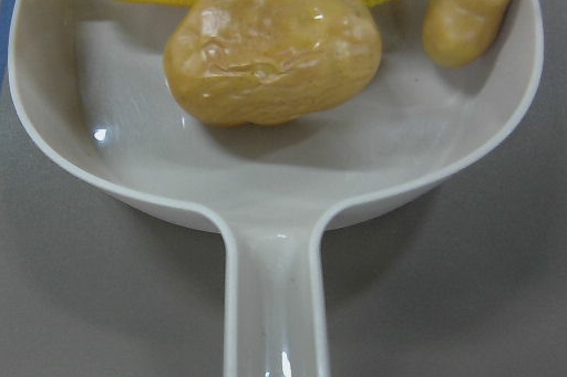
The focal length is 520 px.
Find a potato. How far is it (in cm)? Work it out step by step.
Location: (274, 48)
Opposite edges: (168, 79), (371, 17)
Size in the image = sqrt((371 - 168)^2 + (79 - 17)^2) = 212 px
Real size: about 8.6 cm
Distance = focal length * real size / size in the image = 520 * 8.6 / 212 = 21.1 cm
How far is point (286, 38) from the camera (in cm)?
19.9
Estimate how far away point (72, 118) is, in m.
0.243
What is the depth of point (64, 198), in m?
0.243
